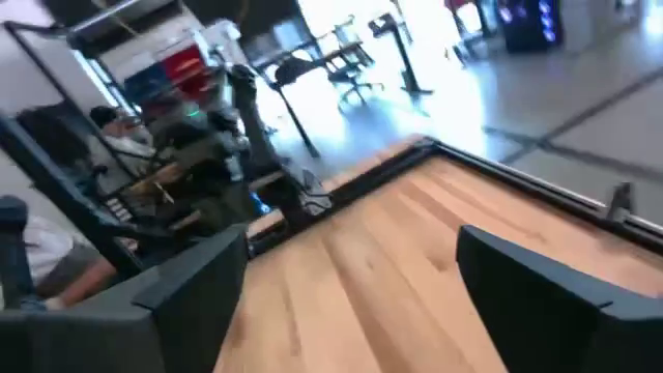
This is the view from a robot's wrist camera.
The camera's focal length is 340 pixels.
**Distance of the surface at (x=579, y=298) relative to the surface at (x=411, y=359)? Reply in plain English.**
The straight-line distance between the surface at (x=411, y=359) and the surface at (x=579, y=298) is 15.5 inches.

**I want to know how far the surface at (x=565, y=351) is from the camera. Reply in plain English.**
From the viewpoint of this photo, the surface at (x=565, y=351) is 2.6 inches away.

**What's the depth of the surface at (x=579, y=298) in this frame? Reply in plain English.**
Relative to the camera, the surface at (x=579, y=298) sits at a depth of 2.4 inches.

